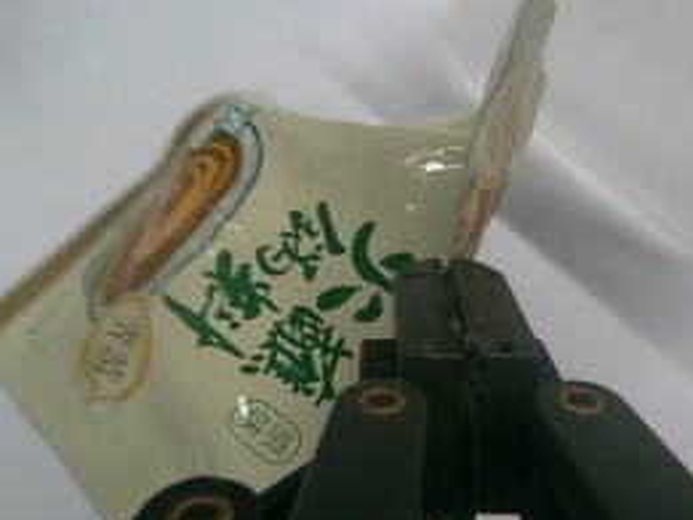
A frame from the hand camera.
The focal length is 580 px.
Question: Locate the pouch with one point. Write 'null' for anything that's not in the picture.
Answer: <270, 316>

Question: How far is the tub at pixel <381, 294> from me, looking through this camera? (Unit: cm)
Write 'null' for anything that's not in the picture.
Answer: null

